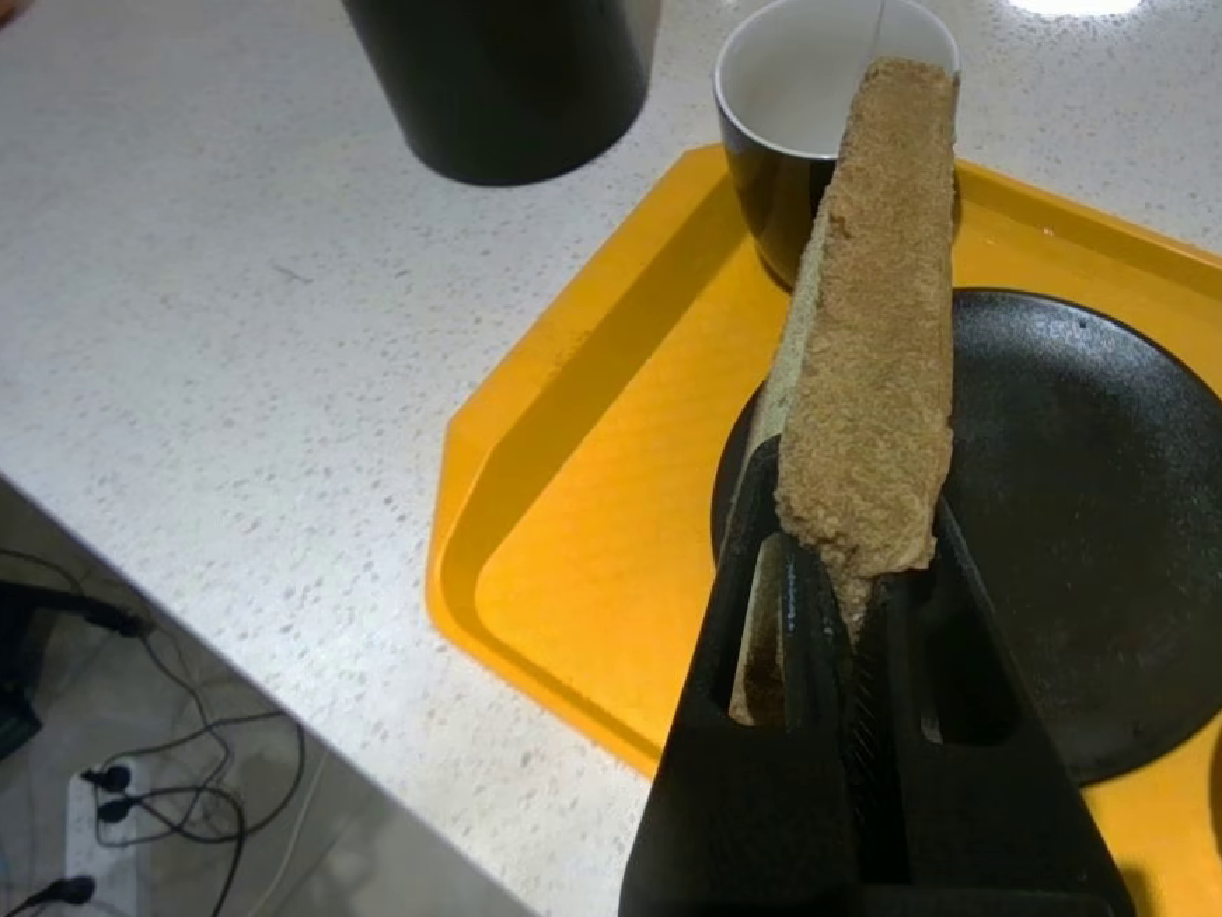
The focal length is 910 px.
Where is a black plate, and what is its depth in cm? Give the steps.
Pixel: (1106, 492)
Edge pixels: (1028, 293), (1200, 725)
Apparent size = √((1200 − 1028)² + (725 − 293)²) = 465 px
Actual size ≈ 17.6 cm
Depth = focal length × actual size / apparent size = 910 × 17.6 / 465 = 34.4 cm
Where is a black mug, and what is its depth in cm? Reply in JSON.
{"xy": [793, 58], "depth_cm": 36.0}
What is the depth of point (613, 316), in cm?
38.0
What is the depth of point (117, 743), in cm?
119.0
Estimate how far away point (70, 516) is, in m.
0.39
